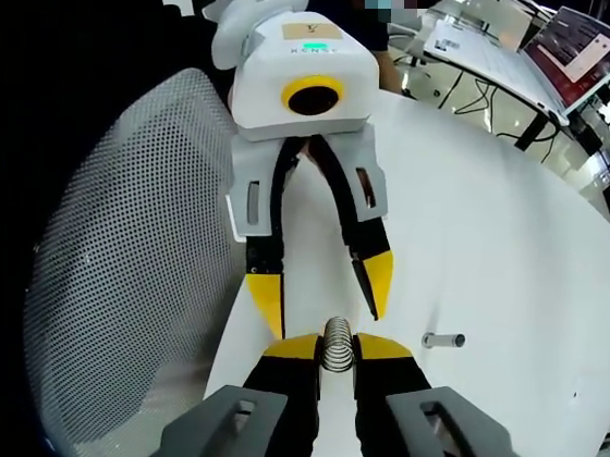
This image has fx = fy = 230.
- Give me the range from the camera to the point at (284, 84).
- 77 mm
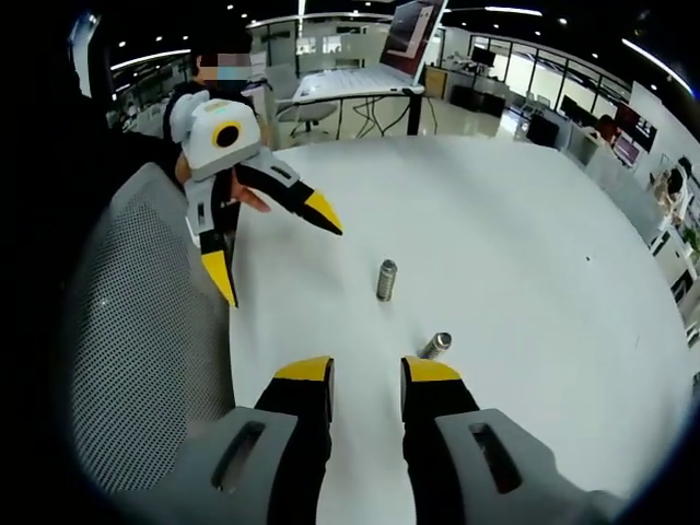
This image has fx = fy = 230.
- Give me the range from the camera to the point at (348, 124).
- 2477 mm
